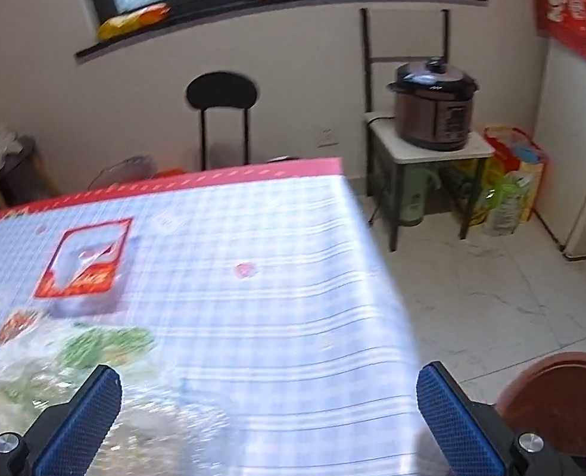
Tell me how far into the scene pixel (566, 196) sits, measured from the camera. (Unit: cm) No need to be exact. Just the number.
122
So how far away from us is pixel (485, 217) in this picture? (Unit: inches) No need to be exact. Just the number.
56
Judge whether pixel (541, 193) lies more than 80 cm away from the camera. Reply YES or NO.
YES.
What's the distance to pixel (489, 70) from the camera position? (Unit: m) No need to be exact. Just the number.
1.30
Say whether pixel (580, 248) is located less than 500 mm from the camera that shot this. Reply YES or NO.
NO.
